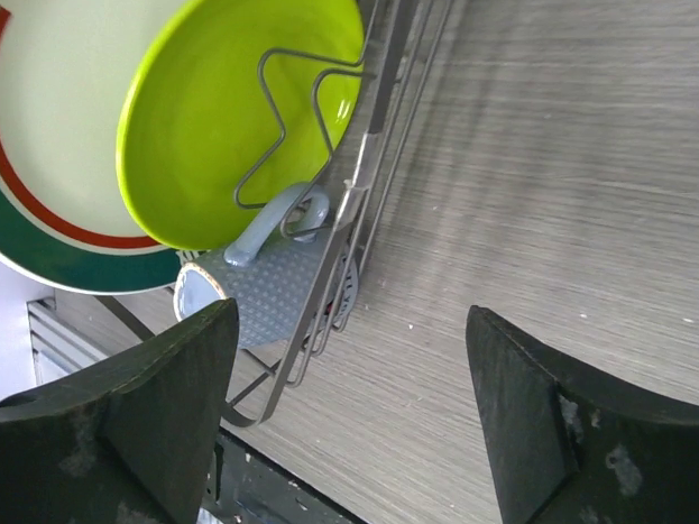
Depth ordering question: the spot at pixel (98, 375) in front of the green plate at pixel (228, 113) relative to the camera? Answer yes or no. yes
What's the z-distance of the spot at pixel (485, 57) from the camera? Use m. 0.25 meters from the camera.
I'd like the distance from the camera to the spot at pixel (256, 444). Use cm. Its depth is about 44 centimeters.
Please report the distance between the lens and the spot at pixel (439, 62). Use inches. The camera is 10 inches from the spot at pixel (439, 62).
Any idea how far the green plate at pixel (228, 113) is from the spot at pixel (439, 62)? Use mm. 120 millimeters
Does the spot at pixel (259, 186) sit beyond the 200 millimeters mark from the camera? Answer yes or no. yes
